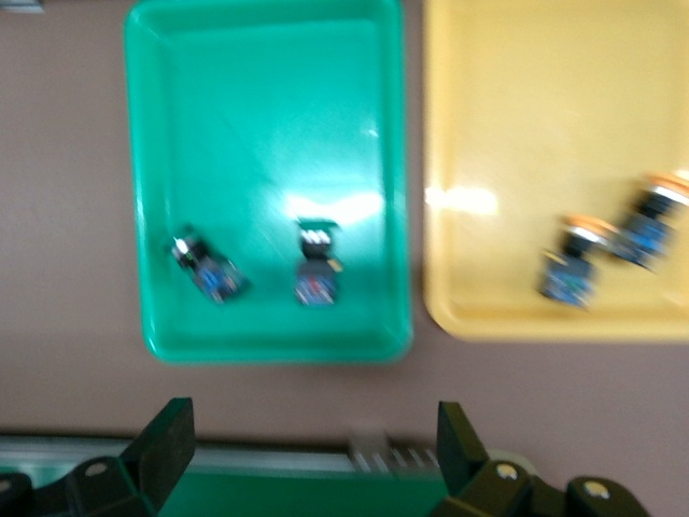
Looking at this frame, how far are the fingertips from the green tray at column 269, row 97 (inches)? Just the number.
12.7

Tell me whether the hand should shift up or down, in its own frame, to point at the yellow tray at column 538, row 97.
up

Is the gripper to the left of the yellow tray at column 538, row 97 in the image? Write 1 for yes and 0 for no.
1

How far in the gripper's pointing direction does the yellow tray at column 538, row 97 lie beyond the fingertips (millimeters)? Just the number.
237

